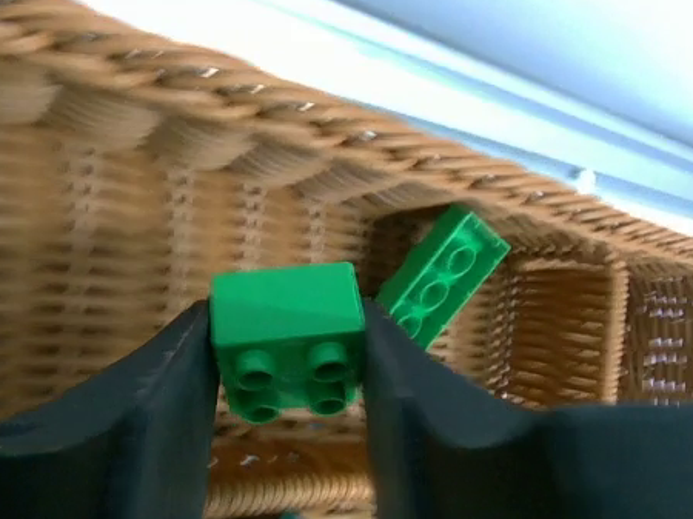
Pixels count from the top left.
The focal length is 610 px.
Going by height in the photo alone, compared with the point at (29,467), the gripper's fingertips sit higher.
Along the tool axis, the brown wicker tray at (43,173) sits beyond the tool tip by 3.7 centimeters.
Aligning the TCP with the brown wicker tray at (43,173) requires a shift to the left.
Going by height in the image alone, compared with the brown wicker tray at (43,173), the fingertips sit lower.
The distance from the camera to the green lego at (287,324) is 12.0 centimeters.
